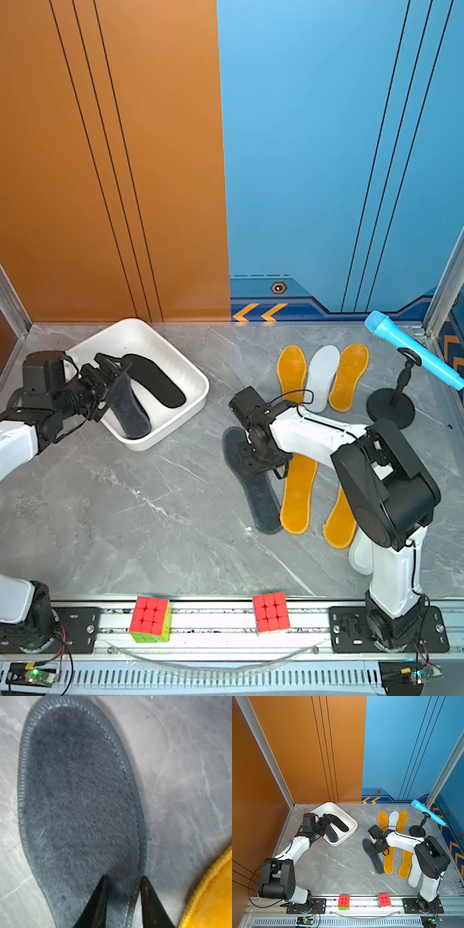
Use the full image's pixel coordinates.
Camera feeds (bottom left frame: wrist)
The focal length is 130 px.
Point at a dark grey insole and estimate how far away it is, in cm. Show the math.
Location: (78, 796)
Edges: (18, 813), (142, 810)
Span in the image = sqrt((142 - 18)^2 + (813 - 810)^2) = 124 px
Actual span: about 8.4 cm
Distance from the camera = focal length * actual span / span in the image = 130 * 8.4 / 124 = 8.8 cm
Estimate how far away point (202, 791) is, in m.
0.086
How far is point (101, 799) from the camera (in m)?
0.086
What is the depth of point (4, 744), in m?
0.081
